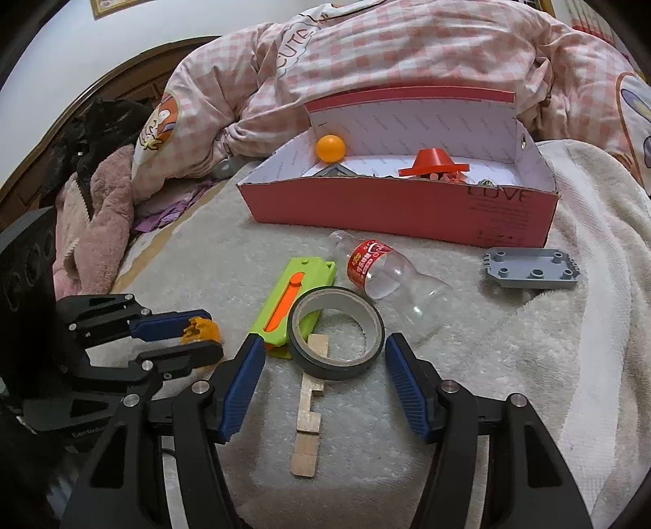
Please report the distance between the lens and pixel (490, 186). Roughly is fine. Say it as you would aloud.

One hundred twenty-one millimetres

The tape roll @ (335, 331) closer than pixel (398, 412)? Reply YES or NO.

NO

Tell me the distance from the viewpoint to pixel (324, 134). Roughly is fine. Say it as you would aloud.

Three hundred sixteen millimetres

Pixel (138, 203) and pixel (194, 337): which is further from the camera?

Pixel (138, 203)

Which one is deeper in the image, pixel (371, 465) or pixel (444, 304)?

Pixel (444, 304)

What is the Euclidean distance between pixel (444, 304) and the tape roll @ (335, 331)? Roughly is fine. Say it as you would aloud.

Sixty-six millimetres

